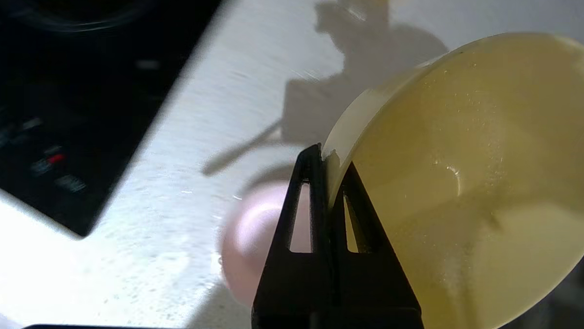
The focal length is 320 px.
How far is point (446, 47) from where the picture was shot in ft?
1.11

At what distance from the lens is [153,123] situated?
31.6 centimetres

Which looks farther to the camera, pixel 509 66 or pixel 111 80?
pixel 111 80

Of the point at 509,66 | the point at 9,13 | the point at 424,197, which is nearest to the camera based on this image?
the point at 509,66

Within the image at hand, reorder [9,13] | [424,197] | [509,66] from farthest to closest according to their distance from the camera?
[9,13] > [424,197] > [509,66]

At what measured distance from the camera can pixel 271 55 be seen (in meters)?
0.32

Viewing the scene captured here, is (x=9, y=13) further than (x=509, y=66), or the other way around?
(x=9, y=13)

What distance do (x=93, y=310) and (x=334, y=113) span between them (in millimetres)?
314

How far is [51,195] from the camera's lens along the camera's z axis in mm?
311

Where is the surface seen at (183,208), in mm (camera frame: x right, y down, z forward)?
(-109, 45, 319)

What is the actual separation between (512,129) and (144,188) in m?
0.31

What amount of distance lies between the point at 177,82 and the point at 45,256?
0.22 meters

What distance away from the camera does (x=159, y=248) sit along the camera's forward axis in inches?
12.49

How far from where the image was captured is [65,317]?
0.31 meters

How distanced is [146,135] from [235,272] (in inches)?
6.32

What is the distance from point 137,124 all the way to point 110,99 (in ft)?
0.12

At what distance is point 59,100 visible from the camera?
31.1cm

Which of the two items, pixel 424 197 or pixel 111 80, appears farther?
pixel 111 80

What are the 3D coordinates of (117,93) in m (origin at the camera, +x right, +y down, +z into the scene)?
(-0.173, -0.070, 0.314)

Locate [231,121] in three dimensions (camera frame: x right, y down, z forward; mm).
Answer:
(-61, -43, 321)

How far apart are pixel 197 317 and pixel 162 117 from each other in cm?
20.5

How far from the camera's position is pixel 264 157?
12.73 inches

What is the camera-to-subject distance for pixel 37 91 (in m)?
0.31
